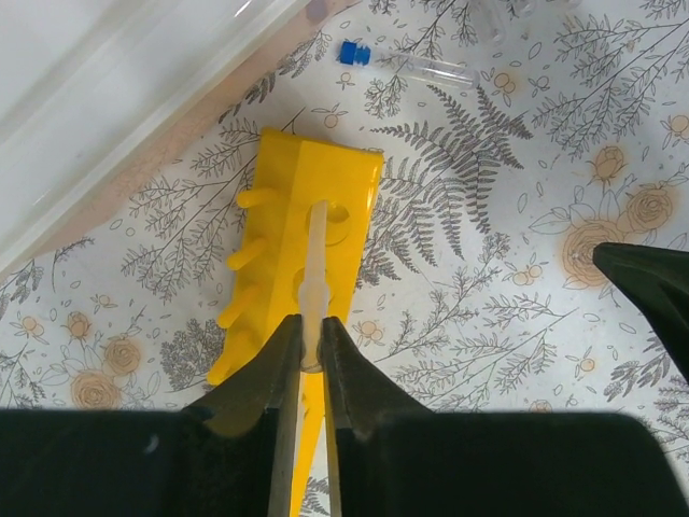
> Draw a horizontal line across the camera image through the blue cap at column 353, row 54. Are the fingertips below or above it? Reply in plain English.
In the camera image, the fingertips are below the blue cap at column 353, row 54.
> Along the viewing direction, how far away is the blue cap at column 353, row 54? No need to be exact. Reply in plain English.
It's roughly 275 mm from the lens.
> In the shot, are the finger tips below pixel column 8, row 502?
No.
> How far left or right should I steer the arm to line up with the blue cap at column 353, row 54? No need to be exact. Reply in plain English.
Close to 22 mm to the right.
